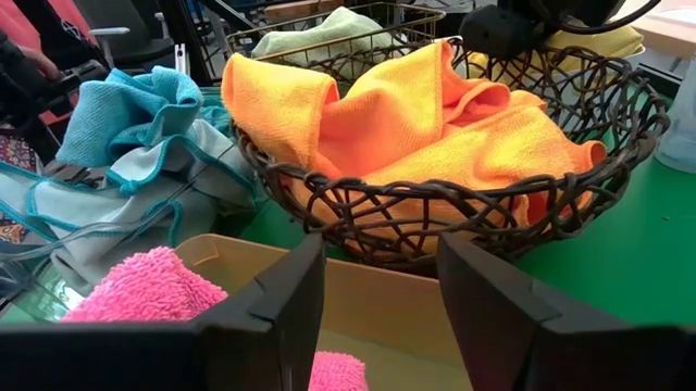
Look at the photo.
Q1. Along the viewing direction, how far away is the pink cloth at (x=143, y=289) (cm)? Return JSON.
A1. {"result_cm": 12.5}

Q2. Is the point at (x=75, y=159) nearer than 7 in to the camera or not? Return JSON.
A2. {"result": false}

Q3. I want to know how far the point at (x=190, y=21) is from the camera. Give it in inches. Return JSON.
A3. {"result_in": 26.4}

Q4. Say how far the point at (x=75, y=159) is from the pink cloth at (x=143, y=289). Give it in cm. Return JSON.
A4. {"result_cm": 23.6}

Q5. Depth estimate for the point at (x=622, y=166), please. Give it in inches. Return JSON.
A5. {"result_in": 7.0}

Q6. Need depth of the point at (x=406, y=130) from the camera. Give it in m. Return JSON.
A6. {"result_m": 0.221}

